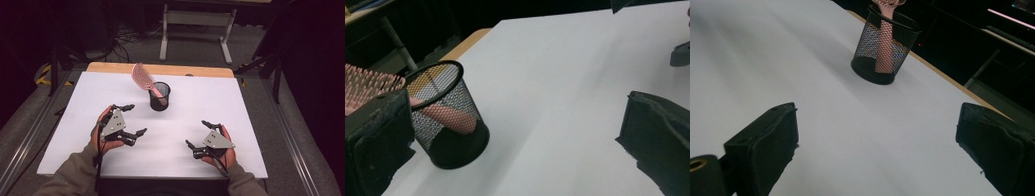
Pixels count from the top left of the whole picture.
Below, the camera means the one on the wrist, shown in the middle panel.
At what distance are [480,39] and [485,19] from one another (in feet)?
3.17

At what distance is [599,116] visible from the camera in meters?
0.27

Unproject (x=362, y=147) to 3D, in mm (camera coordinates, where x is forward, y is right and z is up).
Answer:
(61, -44, -14)

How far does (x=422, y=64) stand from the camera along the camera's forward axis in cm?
218.6

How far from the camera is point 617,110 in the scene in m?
0.28

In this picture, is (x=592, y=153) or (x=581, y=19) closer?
(x=592, y=153)

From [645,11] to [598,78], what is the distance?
217 millimetres

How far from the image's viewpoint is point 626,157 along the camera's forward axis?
0.23 m

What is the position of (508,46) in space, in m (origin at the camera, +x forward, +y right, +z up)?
(0.496, -0.020, 0.110)

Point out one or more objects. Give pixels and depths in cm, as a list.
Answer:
- cup (447, 113): 22.5 cm

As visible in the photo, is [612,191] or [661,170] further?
[612,191]

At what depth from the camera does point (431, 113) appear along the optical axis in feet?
0.71

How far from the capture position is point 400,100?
0.272 ft

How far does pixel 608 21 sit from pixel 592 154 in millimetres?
314

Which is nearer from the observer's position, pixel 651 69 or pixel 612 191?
pixel 612 191

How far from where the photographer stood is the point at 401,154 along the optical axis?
0.264ft

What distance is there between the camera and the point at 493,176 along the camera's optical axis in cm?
24.3

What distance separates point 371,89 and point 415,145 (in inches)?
5.60
